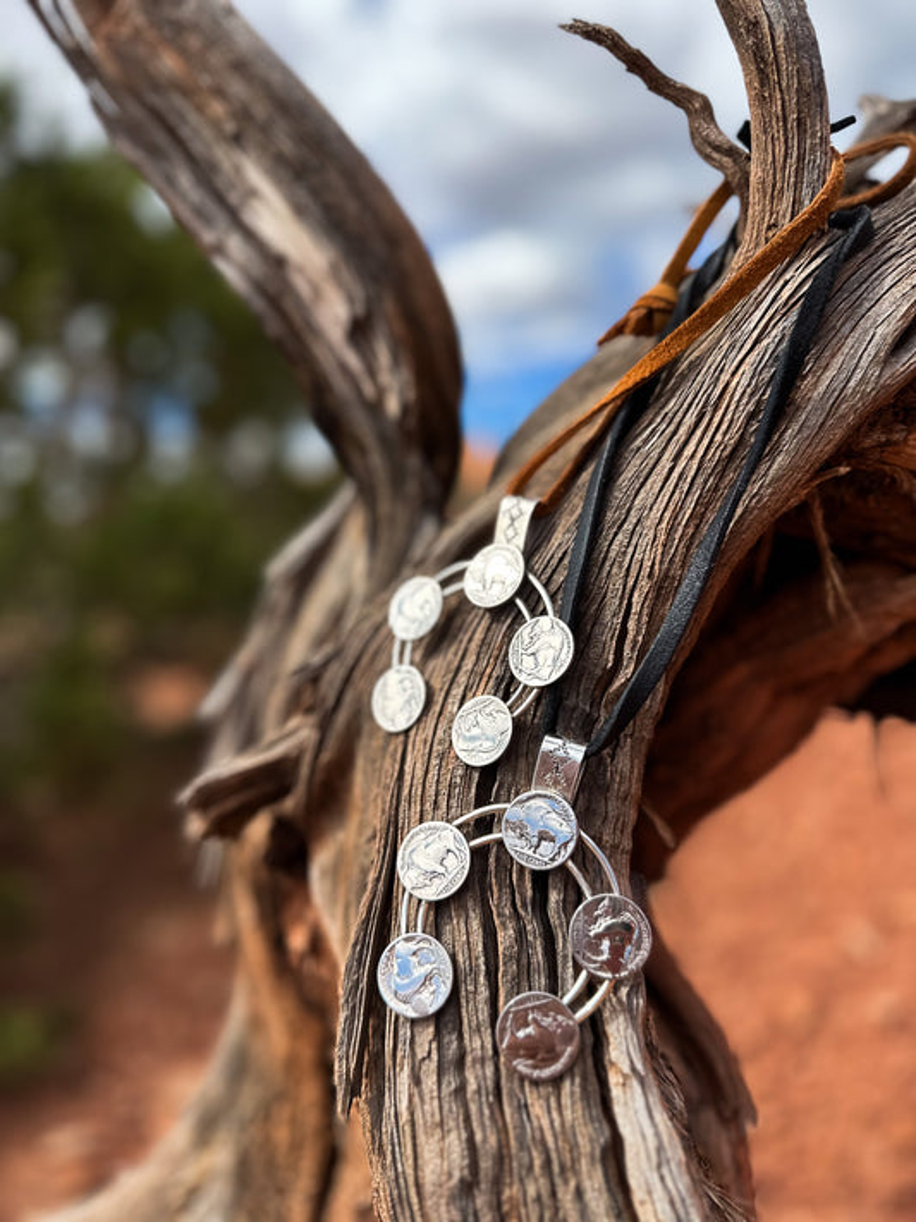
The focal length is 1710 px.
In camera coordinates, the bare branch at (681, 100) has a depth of 47 centimeters.
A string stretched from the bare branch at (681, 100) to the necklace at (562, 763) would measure 18 centimeters.
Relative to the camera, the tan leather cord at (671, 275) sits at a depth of 52 centimeters.
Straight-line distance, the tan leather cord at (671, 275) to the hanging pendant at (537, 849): 19 centimeters.
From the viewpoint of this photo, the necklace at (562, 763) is 45 centimeters away.
